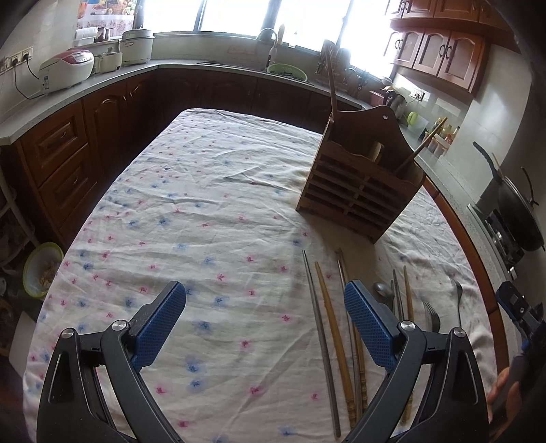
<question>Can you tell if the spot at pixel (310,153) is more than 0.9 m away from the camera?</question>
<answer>No.</answer>
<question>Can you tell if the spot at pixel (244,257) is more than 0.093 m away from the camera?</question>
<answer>Yes.</answer>
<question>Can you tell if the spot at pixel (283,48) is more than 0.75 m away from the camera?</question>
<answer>Yes.</answer>
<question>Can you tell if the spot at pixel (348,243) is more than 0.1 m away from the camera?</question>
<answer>Yes.</answer>
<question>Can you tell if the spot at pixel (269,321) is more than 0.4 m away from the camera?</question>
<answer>No.</answer>
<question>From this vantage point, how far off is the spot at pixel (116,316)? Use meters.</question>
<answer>0.148</answer>
